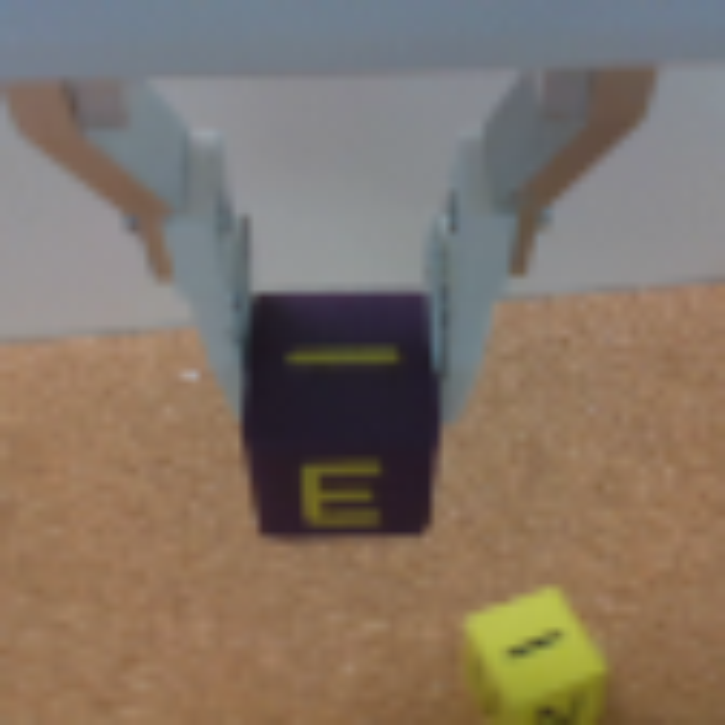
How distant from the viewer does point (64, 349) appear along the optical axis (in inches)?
18.84

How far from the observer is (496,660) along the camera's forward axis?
0.967ft

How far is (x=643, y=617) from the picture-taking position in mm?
346

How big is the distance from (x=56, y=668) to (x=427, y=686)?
5.43 inches

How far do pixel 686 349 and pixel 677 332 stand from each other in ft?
0.04

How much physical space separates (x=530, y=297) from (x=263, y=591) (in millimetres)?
223

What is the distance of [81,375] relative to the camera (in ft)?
1.52

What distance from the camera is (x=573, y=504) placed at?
387 millimetres

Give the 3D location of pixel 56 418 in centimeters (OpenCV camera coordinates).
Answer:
(-15.2, 2.7, 44.1)

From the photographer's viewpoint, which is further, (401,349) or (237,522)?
(237,522)

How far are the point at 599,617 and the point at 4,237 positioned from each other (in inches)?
13.04

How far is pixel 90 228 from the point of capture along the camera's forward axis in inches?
17.94

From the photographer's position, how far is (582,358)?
1.495 feet

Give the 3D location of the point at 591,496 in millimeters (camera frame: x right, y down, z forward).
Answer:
(94, 57, 390)

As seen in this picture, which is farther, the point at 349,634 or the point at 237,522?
the point at 237,522

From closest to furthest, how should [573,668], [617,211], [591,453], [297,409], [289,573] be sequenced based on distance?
[297,409], [573,668], [289,573], [591,453], [617,211]

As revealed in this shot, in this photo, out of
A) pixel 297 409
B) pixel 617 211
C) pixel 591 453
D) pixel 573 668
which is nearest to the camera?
pixel 297 409

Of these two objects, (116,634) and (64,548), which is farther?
(64,548)

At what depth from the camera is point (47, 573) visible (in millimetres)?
374

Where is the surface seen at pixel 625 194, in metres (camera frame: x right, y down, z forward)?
(0.129, -0.086, 0.464)

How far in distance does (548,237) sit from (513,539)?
17.5cm

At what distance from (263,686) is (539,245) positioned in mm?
265

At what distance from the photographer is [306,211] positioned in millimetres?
458
